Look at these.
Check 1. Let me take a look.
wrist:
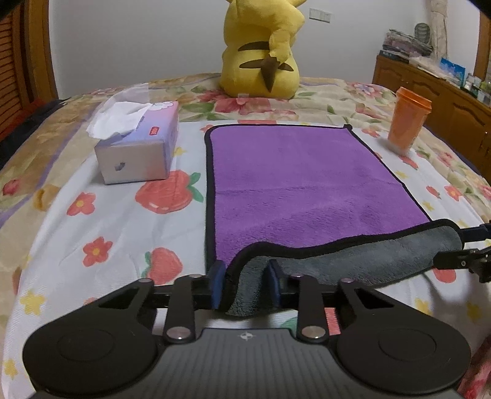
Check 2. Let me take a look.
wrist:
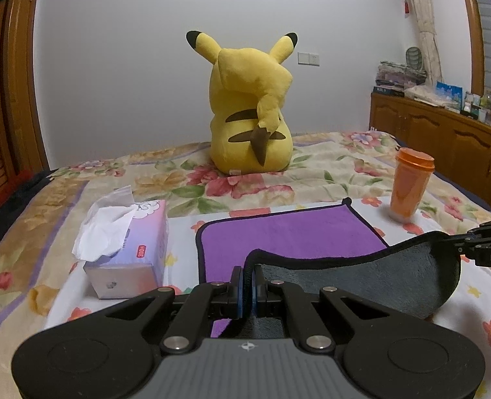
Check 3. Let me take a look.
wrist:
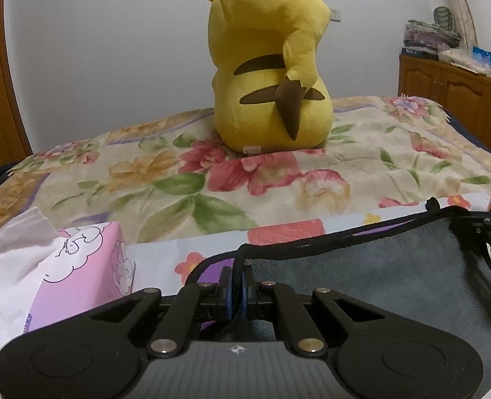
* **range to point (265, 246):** 0.211 metres
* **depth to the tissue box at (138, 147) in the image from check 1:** 0.233 metres
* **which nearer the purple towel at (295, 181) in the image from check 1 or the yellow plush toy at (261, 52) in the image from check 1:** the purple towel
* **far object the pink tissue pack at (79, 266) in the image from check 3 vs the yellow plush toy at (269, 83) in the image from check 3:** the yellow plush toy
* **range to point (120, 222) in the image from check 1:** 0.212 metres
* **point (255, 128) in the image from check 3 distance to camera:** 0.403 metres
